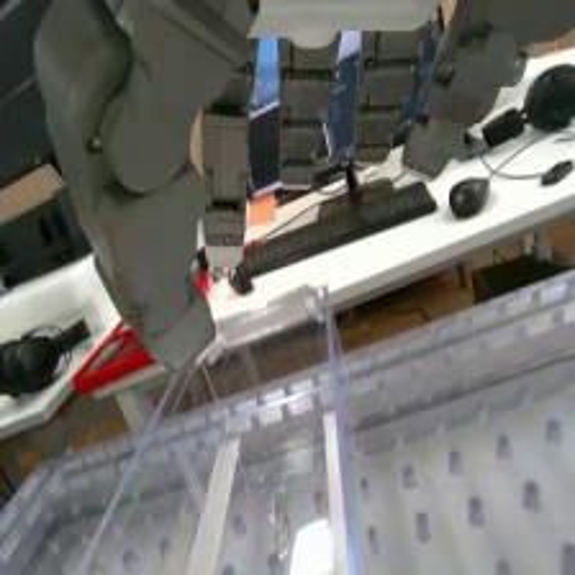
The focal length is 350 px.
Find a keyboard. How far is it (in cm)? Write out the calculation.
Location: (337, 222)
Opposite edges: (236, 269), (424, 187)
Size in pixels = sqrt((424 - 236)^2 + (269 - 187)^2) = 205 px
Real size ≈ 42.8 cm
Distance from the camera = focal length * real size / size in pixels = 350 * 42.8 / 205 = 73.1 cm
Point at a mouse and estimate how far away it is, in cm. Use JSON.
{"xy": [468, 198], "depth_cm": 58.1}
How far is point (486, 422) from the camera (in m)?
0.193
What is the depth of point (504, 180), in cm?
65.1
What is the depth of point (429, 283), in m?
1.826
